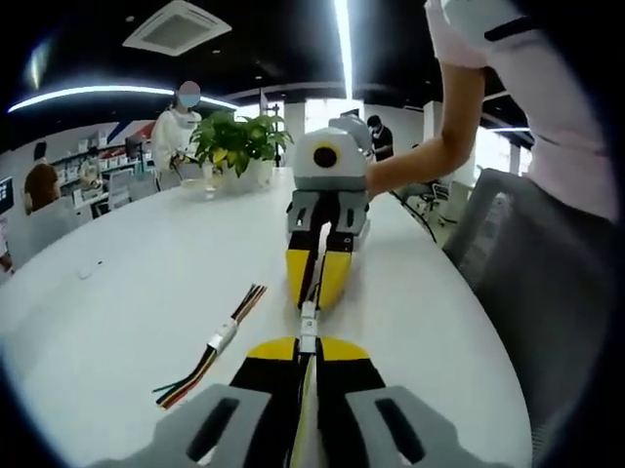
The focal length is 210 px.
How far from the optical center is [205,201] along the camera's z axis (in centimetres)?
63.0

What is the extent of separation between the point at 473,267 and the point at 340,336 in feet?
0.73

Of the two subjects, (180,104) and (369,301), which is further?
(180,104)

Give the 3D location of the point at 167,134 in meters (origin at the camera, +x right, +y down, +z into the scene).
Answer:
(-1.032, -0.776, 1.064)

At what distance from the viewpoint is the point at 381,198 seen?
67.8cm

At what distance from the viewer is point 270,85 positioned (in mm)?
4083

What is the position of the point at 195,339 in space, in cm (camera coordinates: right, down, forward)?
(-10.1, 8.6, 14.5)

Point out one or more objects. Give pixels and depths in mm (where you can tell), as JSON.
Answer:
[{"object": "spare cable", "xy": [221, 339]}, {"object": "potted plant", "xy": [239, 144], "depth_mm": 617}, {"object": "white table", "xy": [146, 272], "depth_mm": 231}]

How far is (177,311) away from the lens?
0.570ft

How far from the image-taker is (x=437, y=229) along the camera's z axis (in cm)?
272.5

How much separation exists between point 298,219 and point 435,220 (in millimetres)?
3621

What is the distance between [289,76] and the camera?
3.67 metres

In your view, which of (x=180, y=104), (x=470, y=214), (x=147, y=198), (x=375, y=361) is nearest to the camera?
(x=375, y=361)

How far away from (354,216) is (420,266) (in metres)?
0.14

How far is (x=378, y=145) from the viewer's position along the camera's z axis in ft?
10.88

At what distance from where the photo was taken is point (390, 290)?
0.22 metres

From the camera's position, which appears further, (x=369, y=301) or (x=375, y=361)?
(x=369, y=301)

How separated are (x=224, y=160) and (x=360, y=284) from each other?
0.60 m
